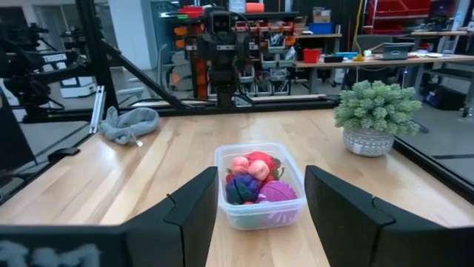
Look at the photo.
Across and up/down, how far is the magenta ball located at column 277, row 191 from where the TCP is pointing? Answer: 0.042m right / 0.131m down
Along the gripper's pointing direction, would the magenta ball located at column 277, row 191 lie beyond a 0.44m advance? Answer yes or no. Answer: no
